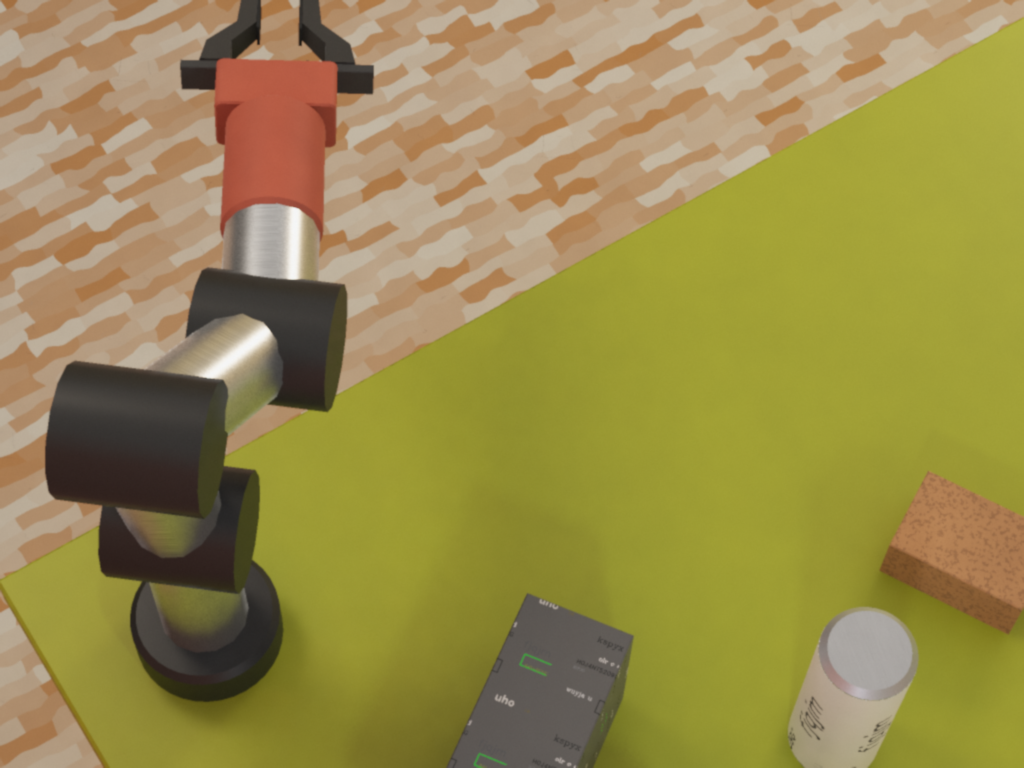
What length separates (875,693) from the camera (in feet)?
3.708

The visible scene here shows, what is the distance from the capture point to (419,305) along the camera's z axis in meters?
2.227

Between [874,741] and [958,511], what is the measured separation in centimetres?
16.7

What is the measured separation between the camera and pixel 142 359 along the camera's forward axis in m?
2.189

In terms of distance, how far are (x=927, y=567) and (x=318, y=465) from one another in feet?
1.234

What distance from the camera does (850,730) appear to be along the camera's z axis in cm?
117.2

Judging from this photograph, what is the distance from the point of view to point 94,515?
6.895 feet

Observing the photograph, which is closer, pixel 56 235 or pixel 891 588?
pixel 891 588

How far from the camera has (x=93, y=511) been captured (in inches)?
82.82

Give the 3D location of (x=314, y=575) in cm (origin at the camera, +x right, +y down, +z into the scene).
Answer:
(-11.9, 11.6, 130.2)

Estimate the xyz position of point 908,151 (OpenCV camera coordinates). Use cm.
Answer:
(27.0, -15.8, 146.5)

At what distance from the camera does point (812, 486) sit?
1338 mm

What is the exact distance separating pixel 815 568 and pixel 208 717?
0.375 m

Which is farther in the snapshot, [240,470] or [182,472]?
[240,470]

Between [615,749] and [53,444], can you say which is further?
[615,749]

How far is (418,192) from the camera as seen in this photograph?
7.532 feet

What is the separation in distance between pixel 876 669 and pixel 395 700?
292 mm

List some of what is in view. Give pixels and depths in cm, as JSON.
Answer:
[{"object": "box", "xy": [961, 552], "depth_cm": 127.6}]
